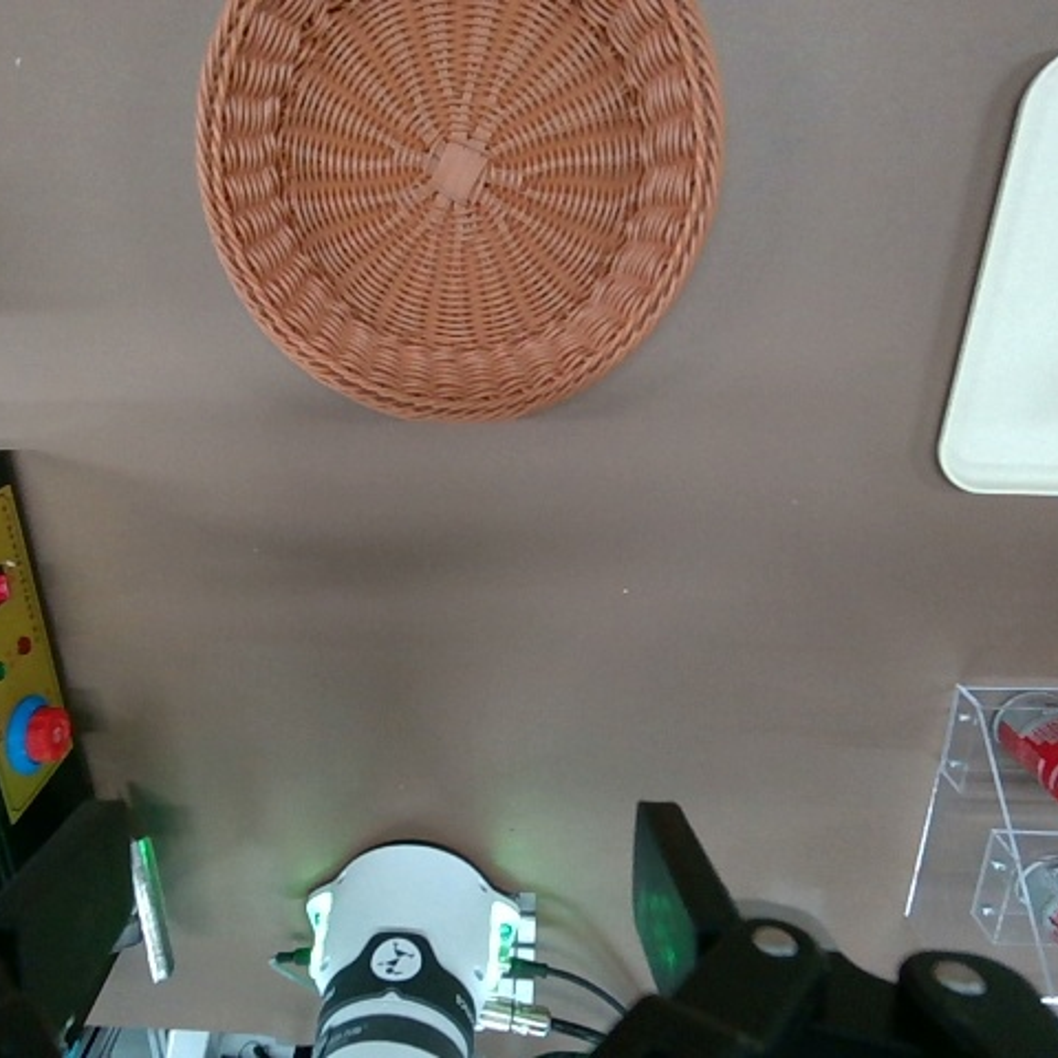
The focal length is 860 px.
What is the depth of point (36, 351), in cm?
59.1
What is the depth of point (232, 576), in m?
0.648
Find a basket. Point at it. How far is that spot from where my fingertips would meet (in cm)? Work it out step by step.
Where the fingertips would meet: pixel (390, 814), depth: about 16.3 cm
Basket: pixel (459, 192), depth: about 52.5 cm
Ahead = object depth - fingertip depth = 52.5 - 16.3 = 36.2 cm
Right of the fingertips: about 1.6 cm
Down from the fingertips: about -26.7 cm
Total distance = sqrt(ahead^2 + right^2 + down^2) = sqrt(36.2^2 + 1.6^2 + (-26.7)^2) = 45.0 cm
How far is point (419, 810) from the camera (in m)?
0.720
